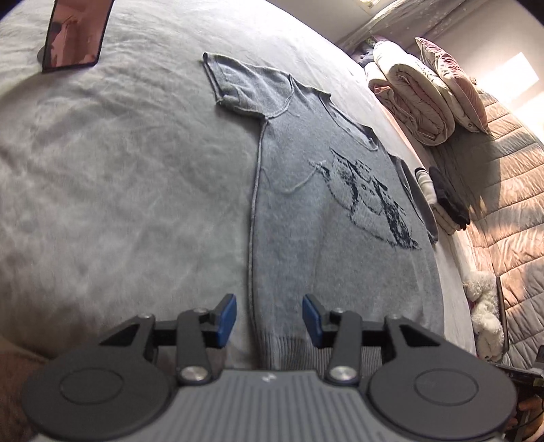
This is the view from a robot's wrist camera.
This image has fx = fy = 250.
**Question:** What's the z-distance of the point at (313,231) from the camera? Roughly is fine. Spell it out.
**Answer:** Twenty-seven centimetres

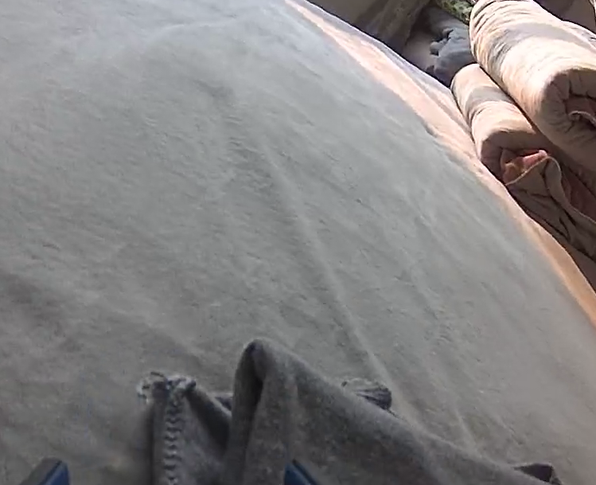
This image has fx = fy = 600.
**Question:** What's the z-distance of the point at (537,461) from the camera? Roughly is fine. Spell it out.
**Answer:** Thirty-four centimetres

